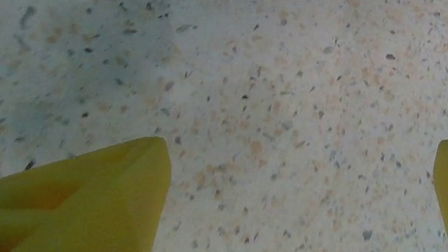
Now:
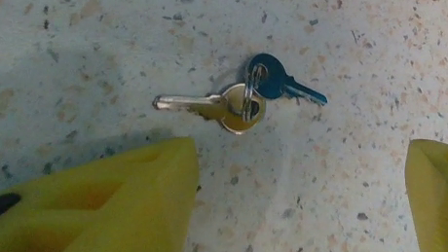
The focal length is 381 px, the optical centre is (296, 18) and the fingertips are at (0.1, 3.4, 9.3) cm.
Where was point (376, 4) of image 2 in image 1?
out of view
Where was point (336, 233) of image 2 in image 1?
[368, 68]
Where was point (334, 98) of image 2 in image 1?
out of view
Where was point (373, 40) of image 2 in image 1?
out of view
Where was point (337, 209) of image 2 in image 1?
[368, 50]
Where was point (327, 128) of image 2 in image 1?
out of view
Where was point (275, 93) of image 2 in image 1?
out of view
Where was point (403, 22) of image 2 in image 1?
out of view
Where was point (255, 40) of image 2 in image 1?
out of view
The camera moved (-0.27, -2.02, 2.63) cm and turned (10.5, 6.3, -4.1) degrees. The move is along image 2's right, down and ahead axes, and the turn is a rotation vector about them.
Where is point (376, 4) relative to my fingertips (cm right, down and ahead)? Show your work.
Same point in image 1: out of view, so can't triangulate
Depth by eye ≈ 14.3 cm
Right of the camera = (x − centre x) × depth / focal length = (376 − 296) × 14.3 / 381 = 3.0 cm
Down from the camera = (y − centre y) × depth / focal length = (4 − 18) × 14.3 / 381 = -0.5 cm
From the fingertips = (right, down, depth) − fingertips = (3.0, -0.5, 14.3) − (0.1, 3.4, 9.3) = (2.9, -3.9, 5.0) cm
Would closing now pinch that exact spot? no
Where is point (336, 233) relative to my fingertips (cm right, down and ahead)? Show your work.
Same point in image 1: (368, 68)
Lens distortion: small
Without the rotation = (368, 68) rotated by (-10.5, -6.3, 4.1) degrees = (321, 144)
Parallax in y = 144 − 233 = -89 px
Pixels from centre = 144 − 18 = 126 px
Depth = (focal length × move down − pixels from centre × move ahead) / parallax = (381 × (-2.02) − 126 × 2.63) / (-89) = (-769.62 − 331.38) / (-89) = -1101 / (-89) = 12.4 cm
Right of the camera = (x − centre x) × depth / focal length = (336 − 296) × 12.4 / 381 = 1.3 cm
Down from the camera = (y − centre y) × depth / focal length = (233 − 18) × 12.4 / 381 = 7.0 cm
From the fingertips = (right, down, depth) − fingertips = (1.3, 7.0, 12.4) − (0.1, 3.4, 9.3) = (1.2, 3.6, 3.1) cm
Would closing now pinch that exact spot? no
